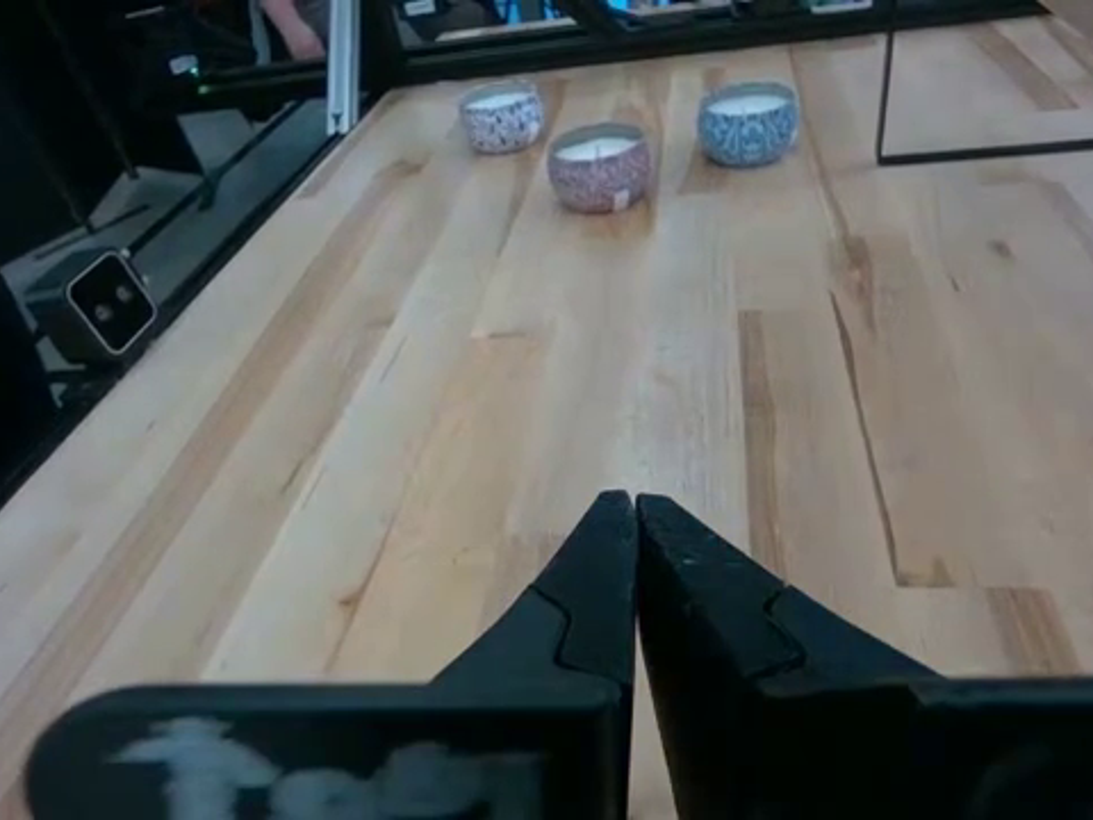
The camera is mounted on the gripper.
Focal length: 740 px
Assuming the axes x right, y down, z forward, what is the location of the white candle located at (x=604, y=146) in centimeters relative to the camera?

[1.7, -15.8, 44.9]

